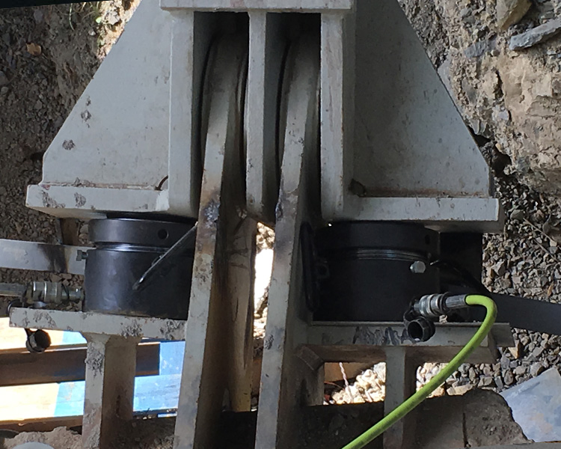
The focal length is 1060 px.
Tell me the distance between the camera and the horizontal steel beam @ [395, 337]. 2.22 m from the camera.
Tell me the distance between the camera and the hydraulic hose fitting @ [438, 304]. 2.15 m from the camera.
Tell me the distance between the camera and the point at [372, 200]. 2.29 m from the camera.
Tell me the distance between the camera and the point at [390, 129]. 2.33 m from the camera.
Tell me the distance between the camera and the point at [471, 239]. 2.47 m from the camera.
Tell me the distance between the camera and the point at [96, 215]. 2.41 m from the camera.
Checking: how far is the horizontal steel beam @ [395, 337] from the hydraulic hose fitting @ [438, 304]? Looks like 0.13 m.
